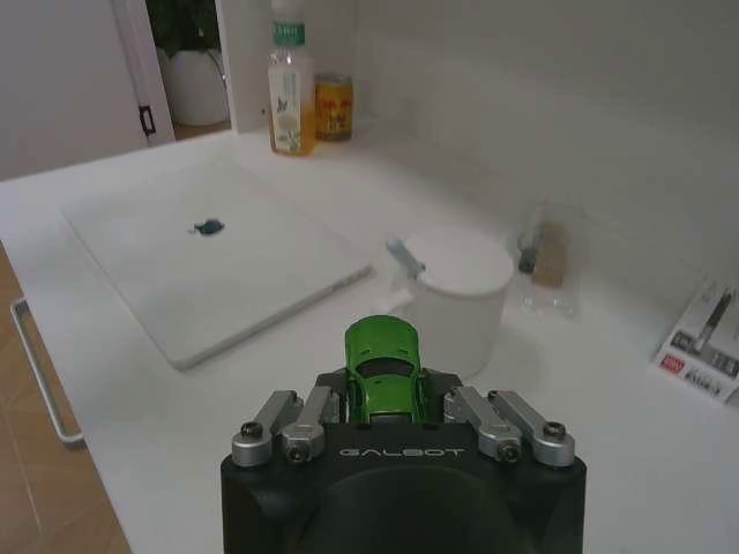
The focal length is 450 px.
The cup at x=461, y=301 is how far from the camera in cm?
31.1 cm

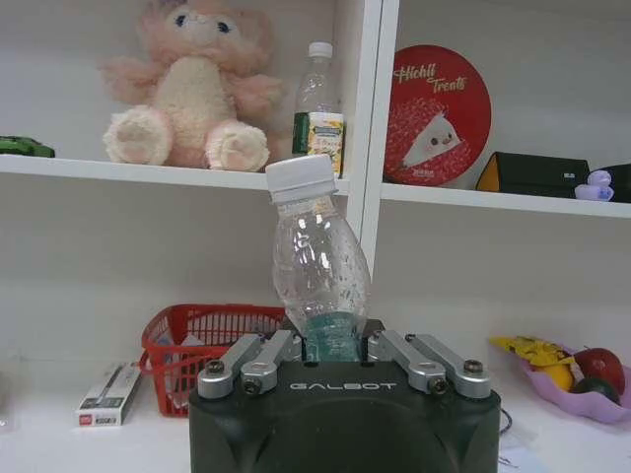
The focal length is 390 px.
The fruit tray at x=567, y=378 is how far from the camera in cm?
65.6 cm

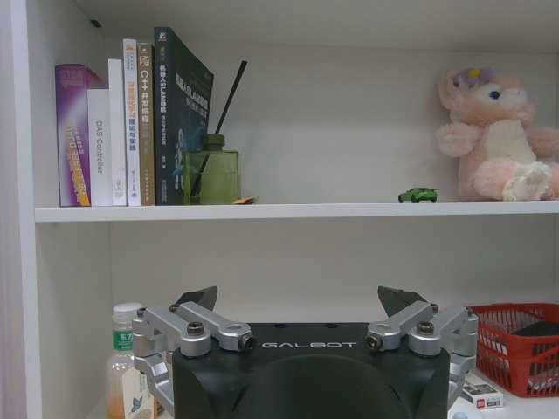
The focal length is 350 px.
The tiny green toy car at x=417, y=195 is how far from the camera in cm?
55.8 cm

